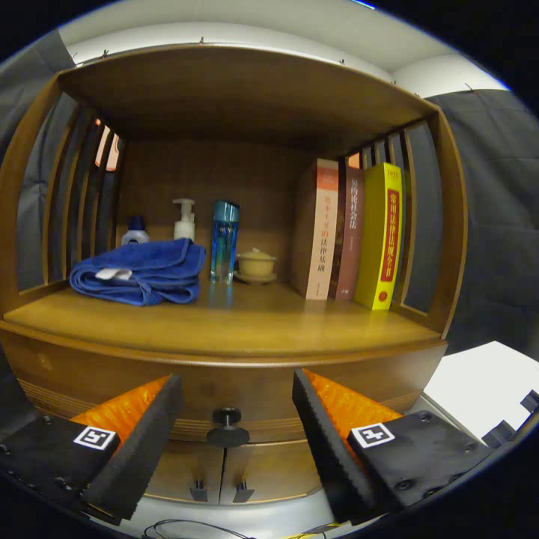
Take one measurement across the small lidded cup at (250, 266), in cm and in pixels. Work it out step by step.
True size ≈ 7.5 cm
Endpoints: (236, 266), (273, 266)
Size in pixels = 273 - 236 = 37 px
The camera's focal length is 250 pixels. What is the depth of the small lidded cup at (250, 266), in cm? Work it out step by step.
Distance from the camera = focal length · true size / size in pixels = 250 · 7.5 / 37 = 50.7 cm
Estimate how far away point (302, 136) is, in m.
0.430
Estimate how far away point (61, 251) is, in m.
0.318
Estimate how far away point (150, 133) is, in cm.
43.9
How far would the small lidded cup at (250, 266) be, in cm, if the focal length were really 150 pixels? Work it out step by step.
Distance from the camera = focal length · true size / size in pixels = 150 · 7.5 / 37 = 30.4 cm
